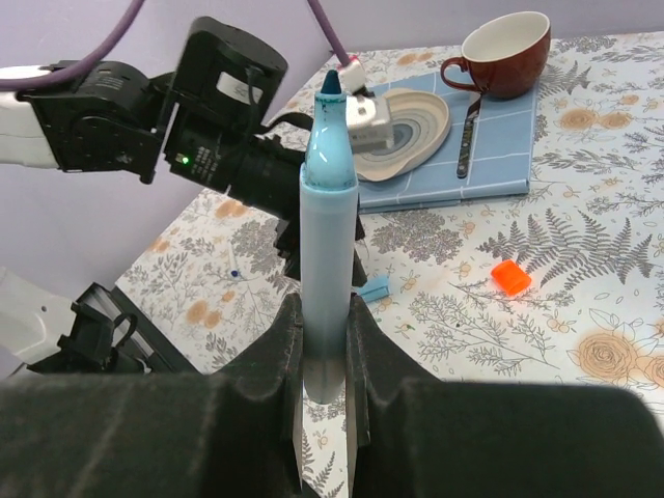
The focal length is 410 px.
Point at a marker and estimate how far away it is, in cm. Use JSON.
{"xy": [328, 178], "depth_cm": 9.4}
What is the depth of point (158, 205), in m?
0.81
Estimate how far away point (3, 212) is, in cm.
64.5
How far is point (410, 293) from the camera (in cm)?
45.7
